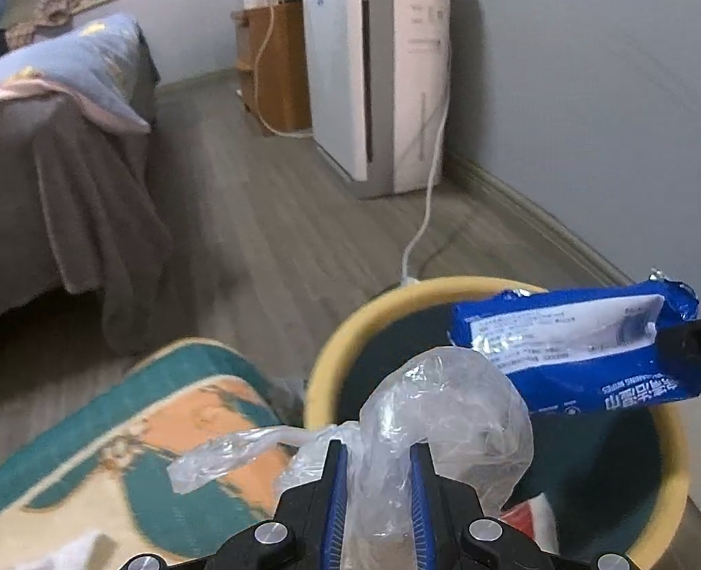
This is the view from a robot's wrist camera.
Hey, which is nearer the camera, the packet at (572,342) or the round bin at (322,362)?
The packet is closest.
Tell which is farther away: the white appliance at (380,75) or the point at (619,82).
The white appliance at (380,75) is further.
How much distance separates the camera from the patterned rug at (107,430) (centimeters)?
That's 26.4 cm.
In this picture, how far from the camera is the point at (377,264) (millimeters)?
Somewhere near 808 mm.
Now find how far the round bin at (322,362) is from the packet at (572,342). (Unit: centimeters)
They're about 15.1 cm apart.
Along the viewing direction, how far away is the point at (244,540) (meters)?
I'd say 0.067 m.
